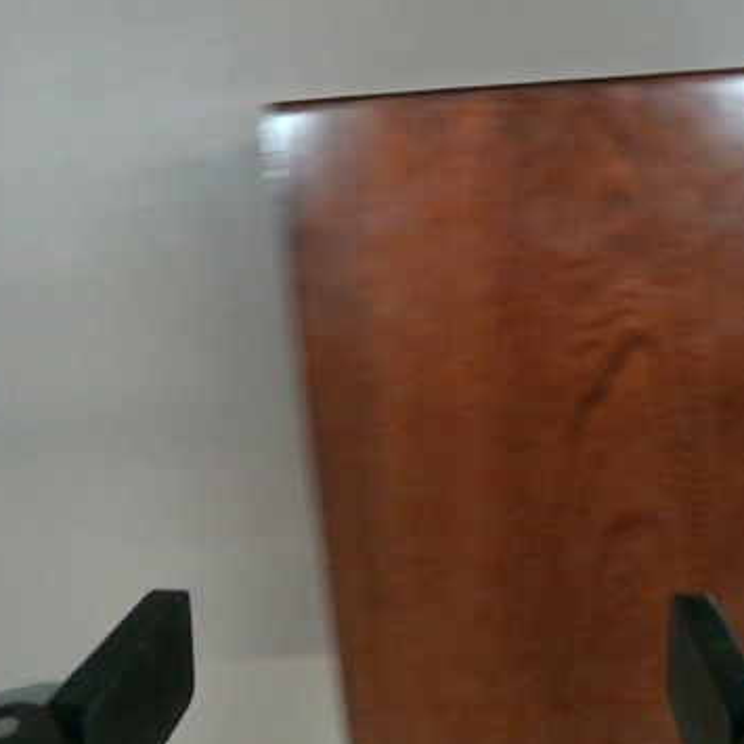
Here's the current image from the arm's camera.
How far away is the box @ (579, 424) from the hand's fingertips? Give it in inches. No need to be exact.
9
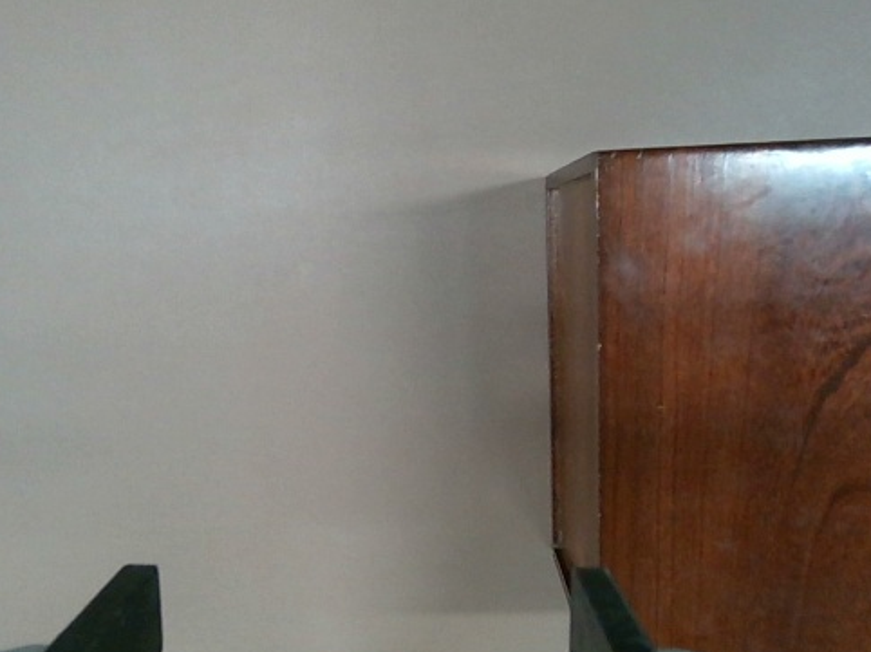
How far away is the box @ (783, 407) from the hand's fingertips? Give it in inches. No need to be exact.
13
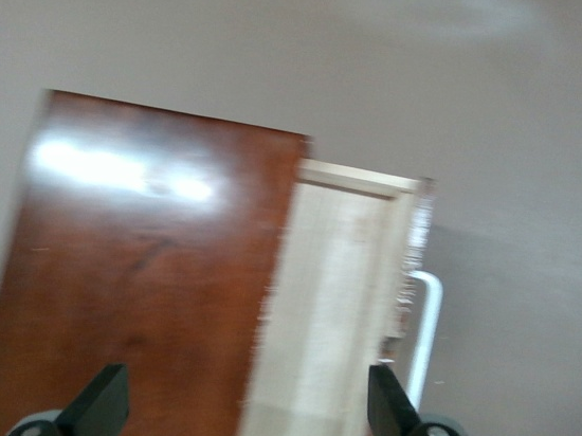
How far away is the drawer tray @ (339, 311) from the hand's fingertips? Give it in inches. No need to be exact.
10
